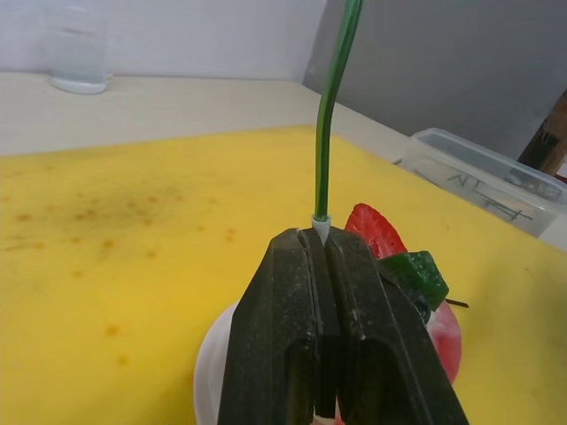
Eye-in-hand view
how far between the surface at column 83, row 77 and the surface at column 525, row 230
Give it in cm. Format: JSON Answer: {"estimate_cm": 60.8}
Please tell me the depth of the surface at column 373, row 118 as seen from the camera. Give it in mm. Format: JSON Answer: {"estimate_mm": 858}
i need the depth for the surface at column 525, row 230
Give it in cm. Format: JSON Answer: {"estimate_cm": 43.6}
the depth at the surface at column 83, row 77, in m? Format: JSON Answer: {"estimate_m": 0.462}
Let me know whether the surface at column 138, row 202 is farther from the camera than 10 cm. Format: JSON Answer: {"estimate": true}
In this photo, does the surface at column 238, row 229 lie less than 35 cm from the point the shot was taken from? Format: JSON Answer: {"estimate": true}
